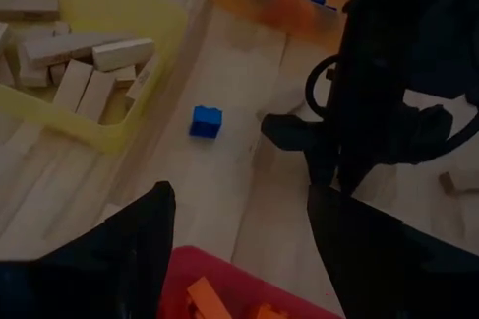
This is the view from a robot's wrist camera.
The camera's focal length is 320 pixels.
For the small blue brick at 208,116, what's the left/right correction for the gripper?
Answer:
left by 0.8 inches
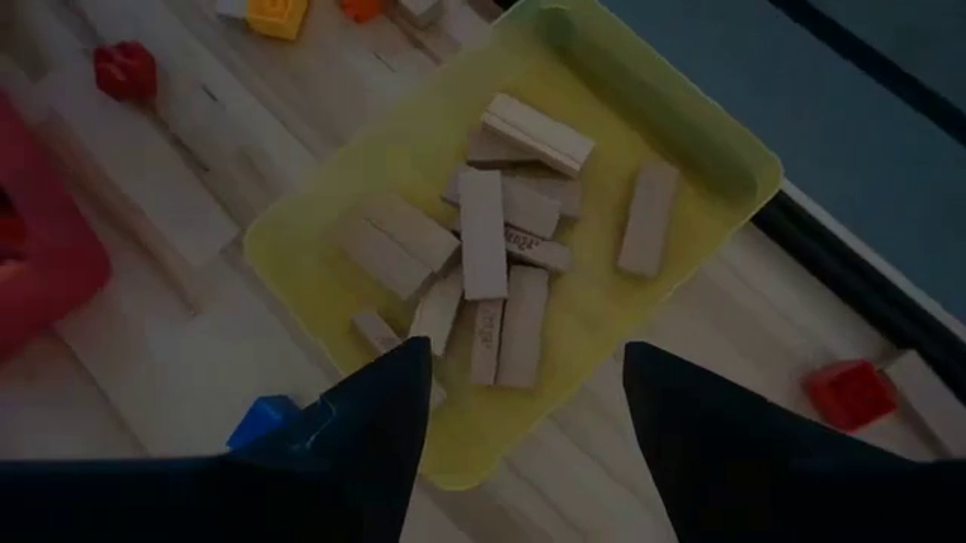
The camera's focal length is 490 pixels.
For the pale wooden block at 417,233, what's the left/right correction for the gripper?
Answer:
left by 2.1 inches
